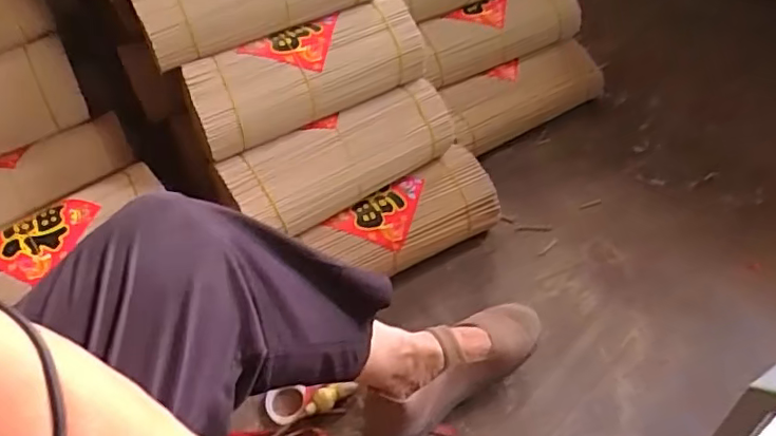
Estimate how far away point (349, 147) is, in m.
0.735
